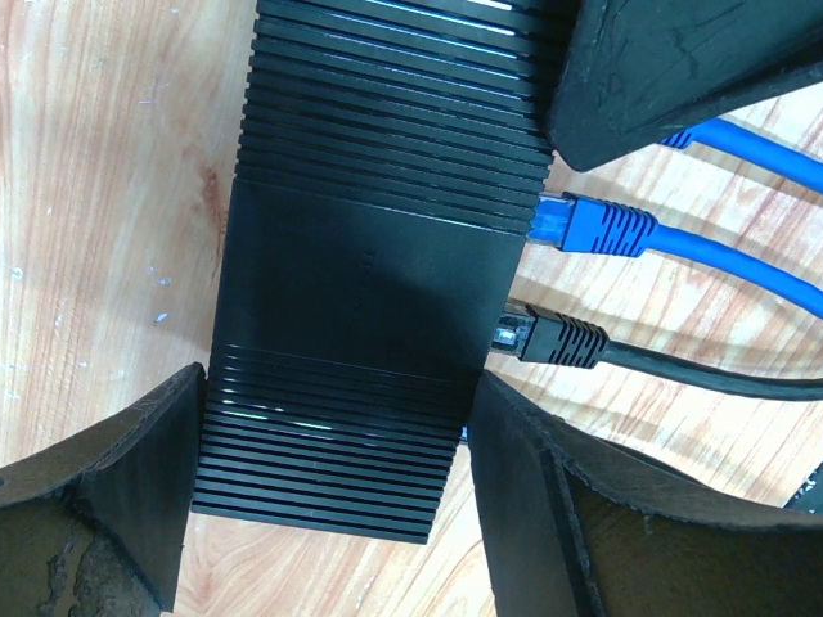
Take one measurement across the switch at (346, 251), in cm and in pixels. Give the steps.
True span ~ 6.4 cm
Edge pixels: (226, 235), (514, 275)
Apparent span = sqrt((514 - 226)**2 + (275 - 235)**2) = 291 px
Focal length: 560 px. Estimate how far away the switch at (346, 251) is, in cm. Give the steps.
Distance from the camera = focal length * true span / apparent span = 560 * 6.4 / 291 = 12.3 cm
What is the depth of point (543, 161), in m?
0.115
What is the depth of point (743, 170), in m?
0.142
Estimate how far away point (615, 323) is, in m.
0.158
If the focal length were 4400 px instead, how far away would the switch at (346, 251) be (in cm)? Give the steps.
Distance from the camera = focal length * true span / apparent span = 4400 * 6.4 / 291 = 96.8 cm
